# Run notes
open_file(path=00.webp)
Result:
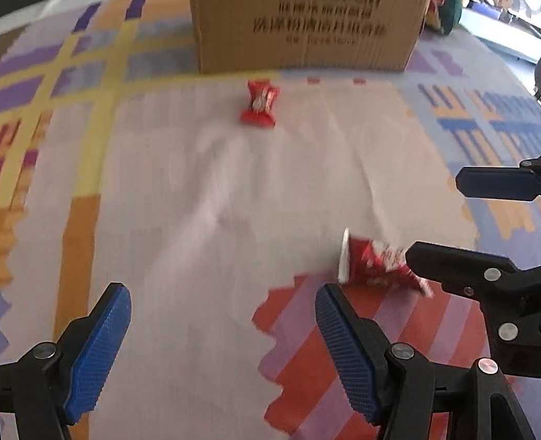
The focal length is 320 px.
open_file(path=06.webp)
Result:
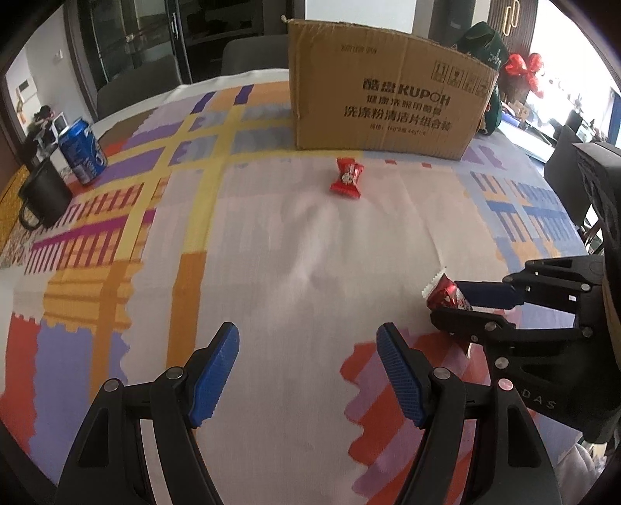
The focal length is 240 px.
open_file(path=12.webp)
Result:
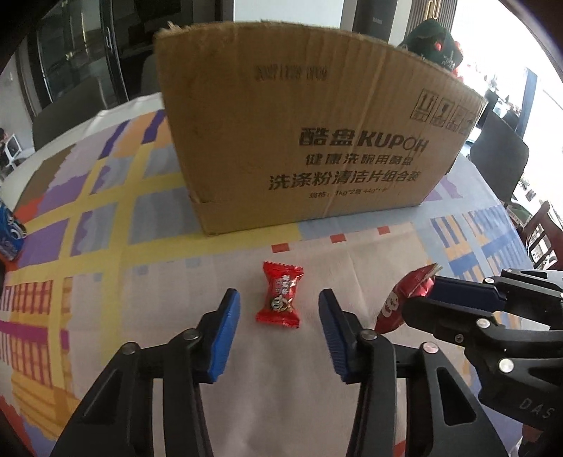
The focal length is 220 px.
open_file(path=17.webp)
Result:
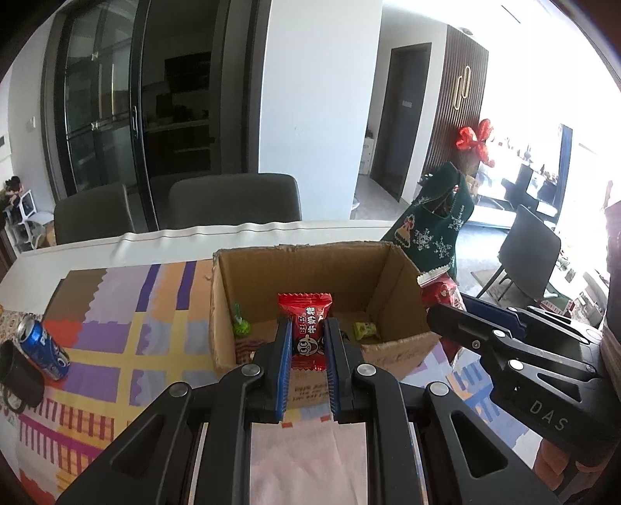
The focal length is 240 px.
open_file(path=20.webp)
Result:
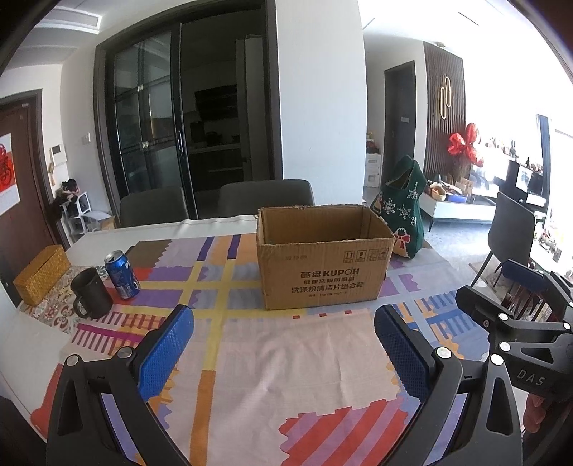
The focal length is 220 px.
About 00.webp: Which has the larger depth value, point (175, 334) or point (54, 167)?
Point (54, 167).
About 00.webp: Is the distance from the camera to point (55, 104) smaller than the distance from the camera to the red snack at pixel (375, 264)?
No.
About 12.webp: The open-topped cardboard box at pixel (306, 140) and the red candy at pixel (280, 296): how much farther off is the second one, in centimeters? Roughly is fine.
~3 centimetres.
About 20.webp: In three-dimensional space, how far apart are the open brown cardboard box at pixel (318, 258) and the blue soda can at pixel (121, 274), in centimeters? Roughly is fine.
~43 centimetres.
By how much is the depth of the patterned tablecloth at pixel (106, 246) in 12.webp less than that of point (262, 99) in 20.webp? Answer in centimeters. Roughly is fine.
119 centimetres.
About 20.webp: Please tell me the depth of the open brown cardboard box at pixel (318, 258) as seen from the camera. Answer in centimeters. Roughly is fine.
~35 centimetres.
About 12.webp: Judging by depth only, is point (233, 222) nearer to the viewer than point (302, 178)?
No.
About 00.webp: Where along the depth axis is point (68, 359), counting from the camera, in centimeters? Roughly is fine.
~7 centimetres.
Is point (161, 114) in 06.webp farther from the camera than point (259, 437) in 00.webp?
Yes.
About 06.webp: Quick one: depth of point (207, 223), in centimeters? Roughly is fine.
~20 centimetres.
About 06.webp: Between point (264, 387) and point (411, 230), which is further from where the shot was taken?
Point (411, 230).
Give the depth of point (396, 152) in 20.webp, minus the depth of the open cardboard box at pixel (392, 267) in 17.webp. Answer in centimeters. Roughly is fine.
286 centimetres.
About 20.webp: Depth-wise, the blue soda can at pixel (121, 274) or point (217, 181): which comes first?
The blue soda can at pixel (121, 274).
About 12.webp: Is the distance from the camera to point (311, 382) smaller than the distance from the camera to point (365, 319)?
Yes.
